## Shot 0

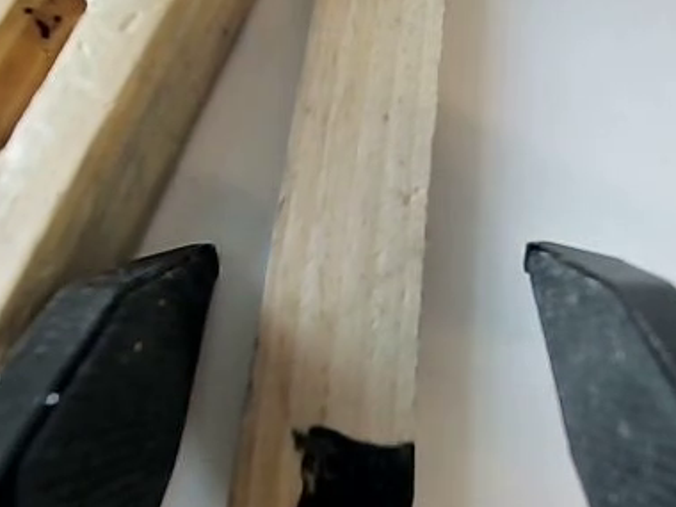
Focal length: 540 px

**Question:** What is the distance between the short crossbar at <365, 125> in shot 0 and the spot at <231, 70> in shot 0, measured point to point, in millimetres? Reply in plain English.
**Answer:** They're about 38 mm apart.

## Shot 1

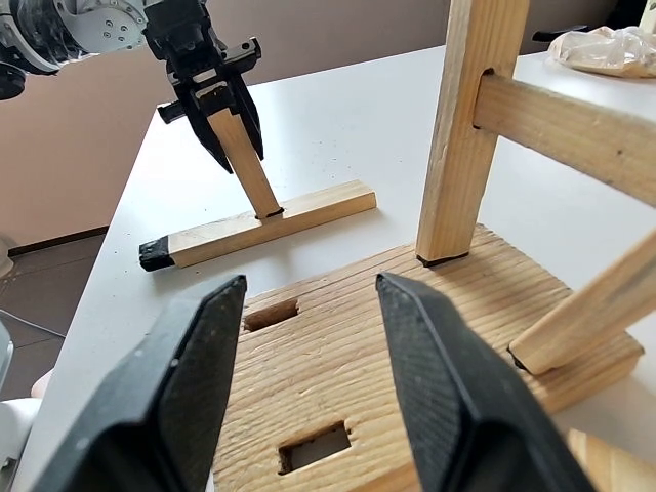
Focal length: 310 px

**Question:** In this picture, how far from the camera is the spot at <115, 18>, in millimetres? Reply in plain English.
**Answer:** The spot at <115, 18> sits about 259 mm away.

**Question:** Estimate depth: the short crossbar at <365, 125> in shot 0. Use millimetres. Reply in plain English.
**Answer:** I'd say 98 mm.

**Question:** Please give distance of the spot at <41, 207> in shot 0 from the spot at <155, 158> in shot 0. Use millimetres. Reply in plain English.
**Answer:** ~26 mm

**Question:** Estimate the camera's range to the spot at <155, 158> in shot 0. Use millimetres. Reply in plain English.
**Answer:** Around 102 mm.

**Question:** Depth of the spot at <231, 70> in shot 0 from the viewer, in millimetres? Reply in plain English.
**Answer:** Somewhere near 118 mm.

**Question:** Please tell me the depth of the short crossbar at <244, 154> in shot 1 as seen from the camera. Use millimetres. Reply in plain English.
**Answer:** The camera is 281 mm from the short crossbar at <244, 154> in shot 1.

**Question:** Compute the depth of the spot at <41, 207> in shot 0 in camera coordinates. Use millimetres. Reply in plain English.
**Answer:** The camera is 79 mm from the spot at <41, 207> in shot 0.

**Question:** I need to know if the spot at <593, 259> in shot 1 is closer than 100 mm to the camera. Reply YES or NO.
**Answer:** NO

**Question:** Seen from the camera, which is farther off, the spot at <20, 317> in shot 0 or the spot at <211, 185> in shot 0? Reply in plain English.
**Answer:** The spot at <211, 185> in shot 0 is more distant.

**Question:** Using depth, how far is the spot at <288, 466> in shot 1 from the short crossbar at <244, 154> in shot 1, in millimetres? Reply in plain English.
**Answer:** Straight line: 242 mm.

